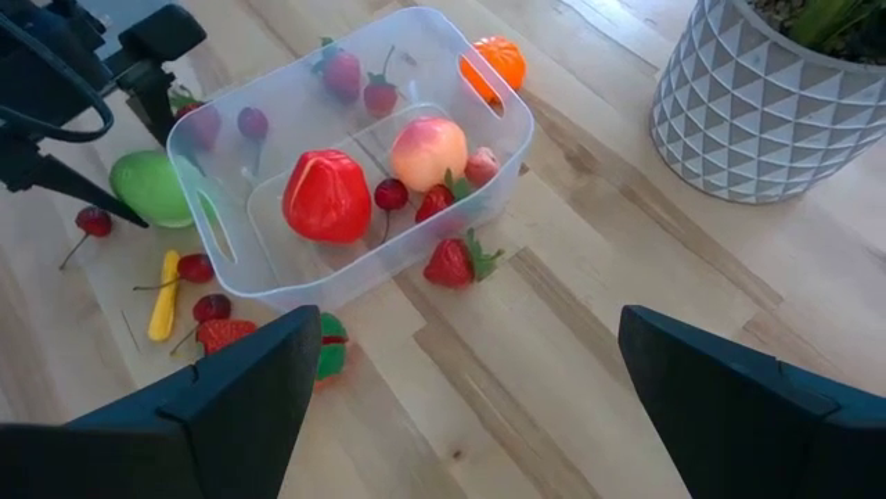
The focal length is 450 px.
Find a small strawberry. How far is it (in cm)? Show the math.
Position in the image: (337, 67)
Opposite edges: (327, 88), (351, 54)
Span in the image = √((351 − 327)² + (88 − 54)²) = 42 px
Real span ≈ 3.0 cm
Depth = focal length × real span ÷ span in the image = 450 × 3.0 ÷ 42 = 32.1 cm
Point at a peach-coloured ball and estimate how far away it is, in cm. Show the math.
Position in the image: (429, 151)
Opposite edges: (392, 166), (464, 137)
Span in the image = √((464 − 392)² + (166 − 137)²) = 78 px
Real span ≈ 5.5 cm
Depth = focal length × real span ÷ span in the image = 450 × 5.5 ÷ 78 = 31.7 cm
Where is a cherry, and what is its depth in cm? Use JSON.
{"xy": [93, 222], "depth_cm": 33.3}
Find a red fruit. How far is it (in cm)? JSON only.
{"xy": [219, 331], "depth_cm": 27.9}
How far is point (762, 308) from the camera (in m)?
0.29
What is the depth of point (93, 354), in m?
0.31
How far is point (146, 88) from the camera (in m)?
0.29
